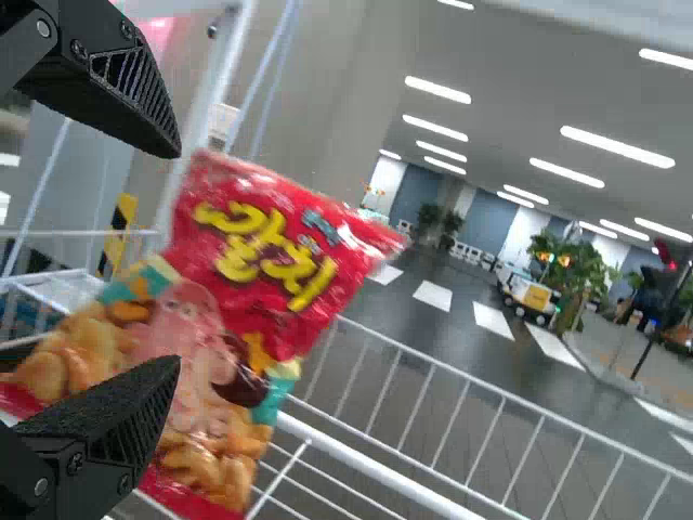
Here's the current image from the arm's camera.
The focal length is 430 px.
Pixel [69, 221] sits deeper in the scene than pixel [302, 33], by 262 mm.
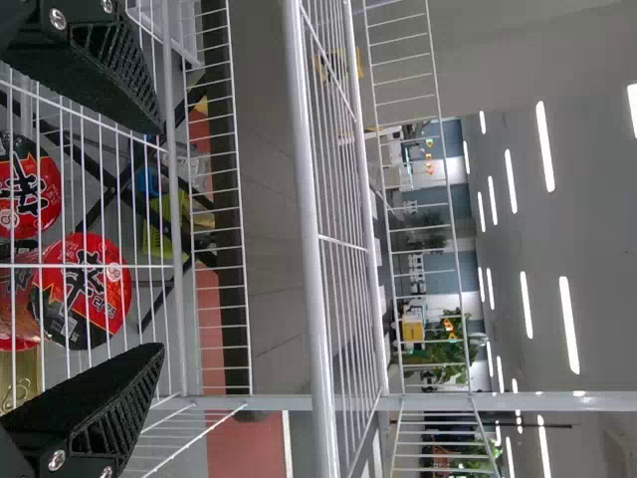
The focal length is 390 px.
Pixel [401, 109] sits deeper in the scene than pixel [557, 19], by 642 mm.
